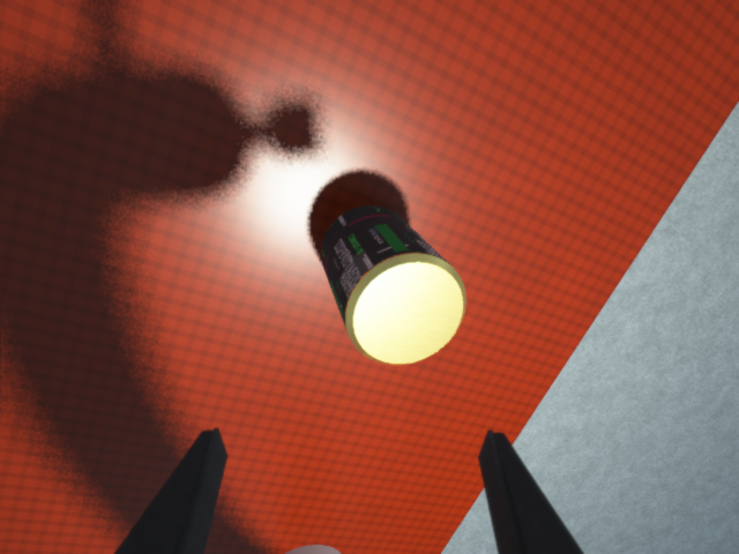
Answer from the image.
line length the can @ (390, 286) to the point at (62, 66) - 23.1cm
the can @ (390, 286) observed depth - 24.6cm
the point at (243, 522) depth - 44.3cm
